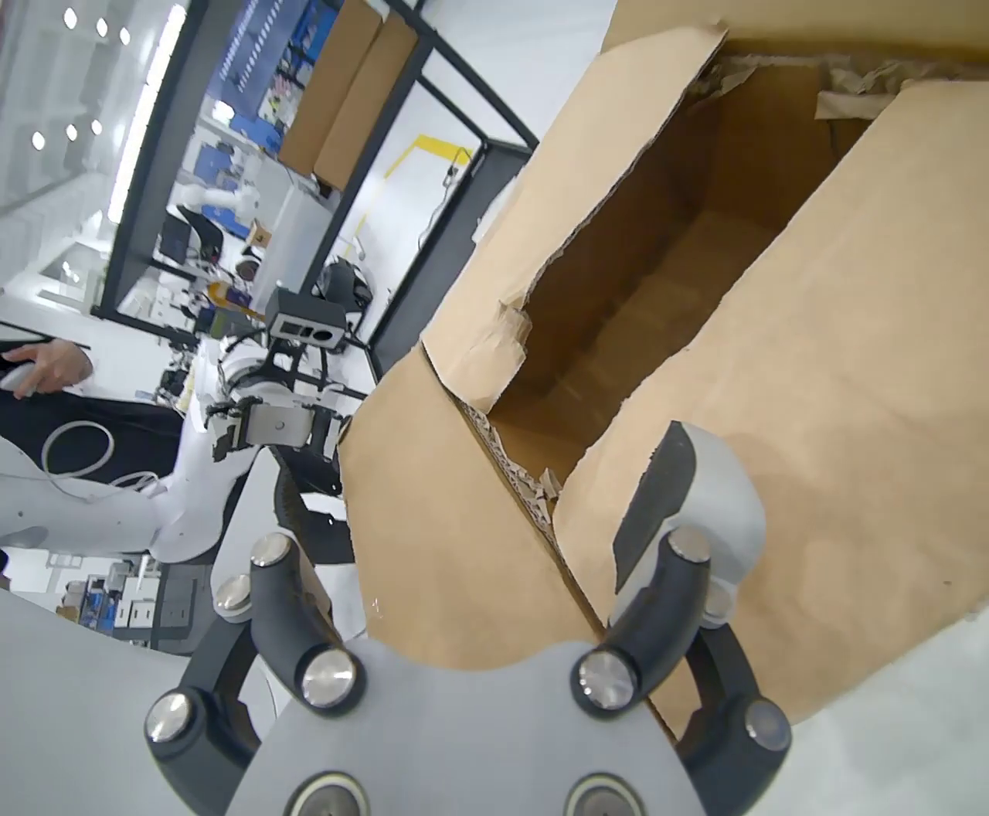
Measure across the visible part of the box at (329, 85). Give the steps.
Physical span: about 6.8 cm
Endpoints: (311, 77), (346, 93)
Span in pixels = sqrt((346 - 311)^2 + (93 - 77)^2) = 38 px
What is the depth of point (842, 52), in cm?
12.4
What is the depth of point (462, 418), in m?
0.241
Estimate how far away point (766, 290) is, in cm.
12.8
